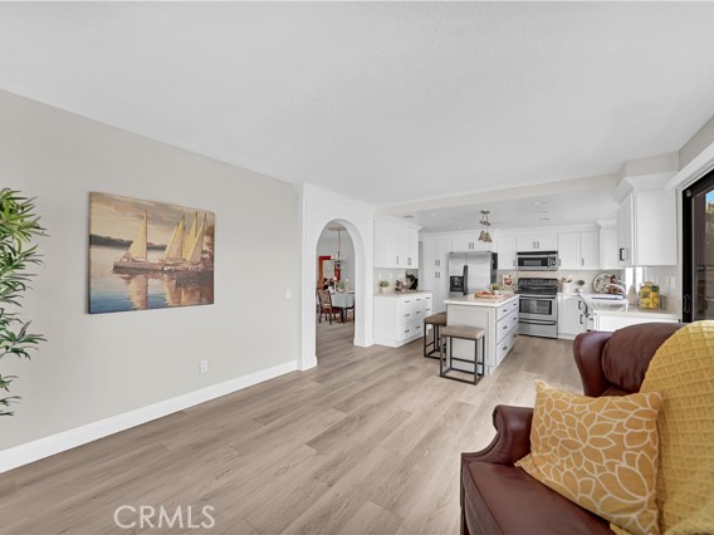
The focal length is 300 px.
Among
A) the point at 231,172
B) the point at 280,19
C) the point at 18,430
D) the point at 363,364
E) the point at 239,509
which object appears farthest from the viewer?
the point at 363,364

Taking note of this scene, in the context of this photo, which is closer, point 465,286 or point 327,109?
point 327,109

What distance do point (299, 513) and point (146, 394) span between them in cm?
181

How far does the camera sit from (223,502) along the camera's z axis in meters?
1.72

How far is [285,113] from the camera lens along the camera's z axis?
224 centimetres

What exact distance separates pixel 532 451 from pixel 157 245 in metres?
3.04

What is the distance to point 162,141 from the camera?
272 cm

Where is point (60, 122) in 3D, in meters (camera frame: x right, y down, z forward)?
(-2.13, -1.05, 2.22)

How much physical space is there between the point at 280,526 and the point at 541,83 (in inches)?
115

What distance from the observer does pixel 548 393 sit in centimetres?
127

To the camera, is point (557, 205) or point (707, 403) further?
point (557, 205)

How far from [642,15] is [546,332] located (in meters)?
5.64

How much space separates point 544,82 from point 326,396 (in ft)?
10.5

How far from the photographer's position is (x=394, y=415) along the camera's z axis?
272cm

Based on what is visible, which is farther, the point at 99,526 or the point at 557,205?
the point at 557,205

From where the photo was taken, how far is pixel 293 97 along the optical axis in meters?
2.03

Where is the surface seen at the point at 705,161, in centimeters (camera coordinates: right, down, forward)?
(265, -81, 217)

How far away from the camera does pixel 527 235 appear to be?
20.9 feet

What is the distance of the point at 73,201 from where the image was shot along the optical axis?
7.38 ft

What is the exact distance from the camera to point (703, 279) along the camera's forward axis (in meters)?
2.56

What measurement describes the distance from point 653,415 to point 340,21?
6.77 feet

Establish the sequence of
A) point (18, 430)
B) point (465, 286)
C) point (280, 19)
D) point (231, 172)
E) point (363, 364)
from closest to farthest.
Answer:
point (280, 19) < point (18, 430) < point (231, 172) < point (363, 364) < point (465, 286)

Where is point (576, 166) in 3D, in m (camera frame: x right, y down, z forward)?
(2.40, -1.10, 3.17)
